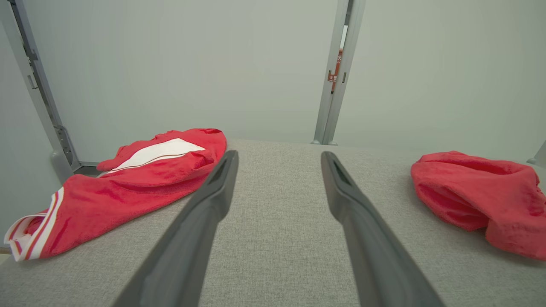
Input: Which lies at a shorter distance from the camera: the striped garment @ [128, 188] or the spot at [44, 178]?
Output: The striped garment @ [128, 188]
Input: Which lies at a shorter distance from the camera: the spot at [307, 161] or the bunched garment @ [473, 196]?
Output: The bunched garment @ [473, 196]
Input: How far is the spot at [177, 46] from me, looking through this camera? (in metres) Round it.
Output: Around 0.66m
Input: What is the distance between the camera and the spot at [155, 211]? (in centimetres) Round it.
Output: Around 27cm
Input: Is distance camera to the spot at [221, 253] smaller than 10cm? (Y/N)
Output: N
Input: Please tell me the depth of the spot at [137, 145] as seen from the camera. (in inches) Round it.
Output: Around 16in
